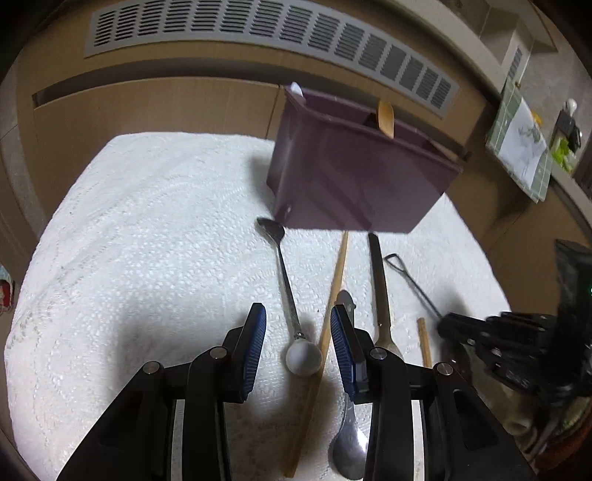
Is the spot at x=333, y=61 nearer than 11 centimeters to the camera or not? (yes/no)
No.

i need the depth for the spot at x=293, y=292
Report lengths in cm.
About 16.3 centimeters.

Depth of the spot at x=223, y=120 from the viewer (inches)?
About 10.8 inches.

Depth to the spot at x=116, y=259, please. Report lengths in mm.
About 131 millimeters.

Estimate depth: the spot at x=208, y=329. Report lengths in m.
About 0.127 meters.

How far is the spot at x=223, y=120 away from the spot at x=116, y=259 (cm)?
About 23.9 centimeters.

